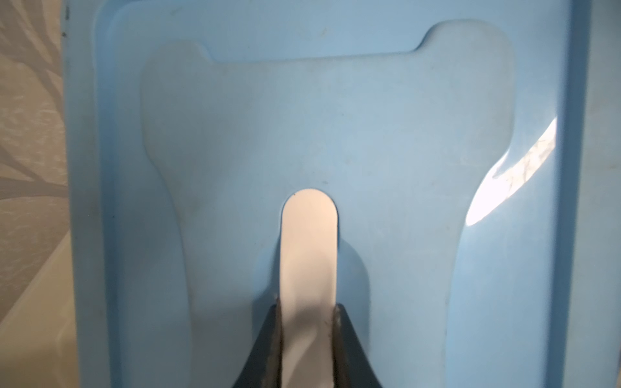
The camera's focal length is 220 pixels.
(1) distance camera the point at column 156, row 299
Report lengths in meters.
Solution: about 0.104 m
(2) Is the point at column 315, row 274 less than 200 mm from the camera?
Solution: yes
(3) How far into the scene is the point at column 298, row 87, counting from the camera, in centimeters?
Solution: about 9.1 cm
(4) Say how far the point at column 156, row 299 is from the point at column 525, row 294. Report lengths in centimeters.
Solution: about 15.9 cm
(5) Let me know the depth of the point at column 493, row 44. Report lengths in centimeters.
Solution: about 8.4 cm
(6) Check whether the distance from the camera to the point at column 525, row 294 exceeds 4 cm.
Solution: yes
